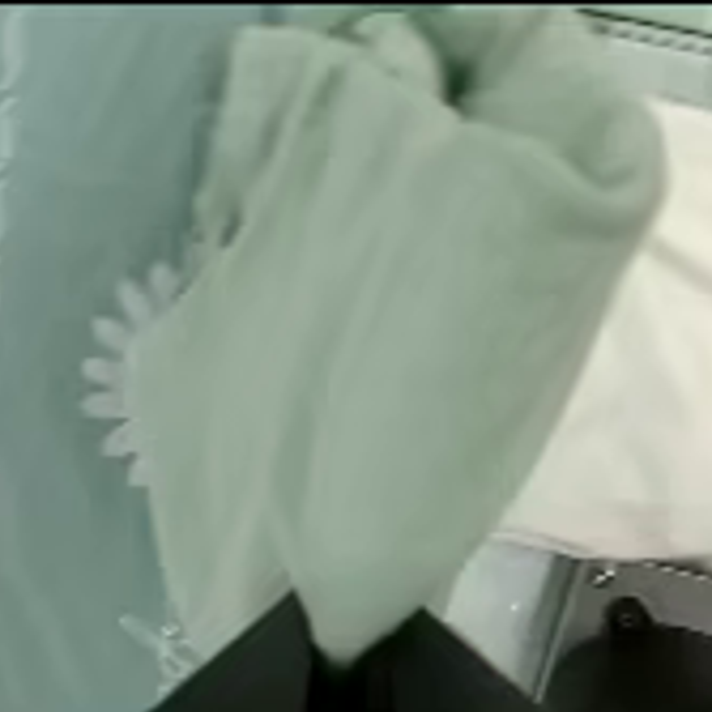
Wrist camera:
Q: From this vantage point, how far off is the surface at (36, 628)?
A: 538 millimeters
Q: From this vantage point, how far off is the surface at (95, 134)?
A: 460 millimeters
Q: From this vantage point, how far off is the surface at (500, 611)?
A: 472 millimeters
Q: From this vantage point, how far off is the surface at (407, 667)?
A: 149 millimeters
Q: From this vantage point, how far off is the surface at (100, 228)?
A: 469 millimeters
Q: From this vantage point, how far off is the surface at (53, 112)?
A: 463 millimeters
